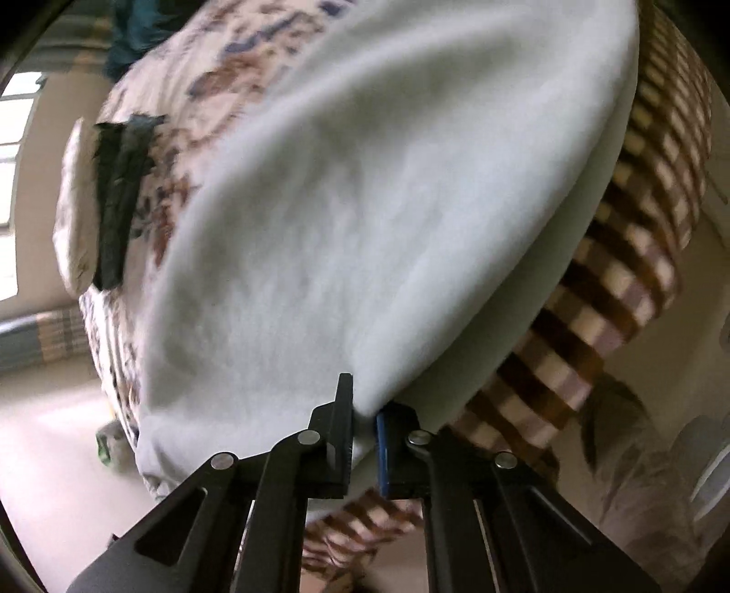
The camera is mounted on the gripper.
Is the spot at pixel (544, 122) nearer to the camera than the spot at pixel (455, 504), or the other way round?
The spot at pixel (455, 504).
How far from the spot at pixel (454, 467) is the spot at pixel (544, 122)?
Approx. 137 millimeters.
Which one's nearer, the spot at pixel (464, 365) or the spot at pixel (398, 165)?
The spot at pixel (464, 365).
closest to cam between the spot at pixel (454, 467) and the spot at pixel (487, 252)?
The spot at pixel (454, 467).
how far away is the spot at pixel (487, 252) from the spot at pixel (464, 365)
Approx. 47 millimeters.
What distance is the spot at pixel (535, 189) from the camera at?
Approx. 85 millimeters.
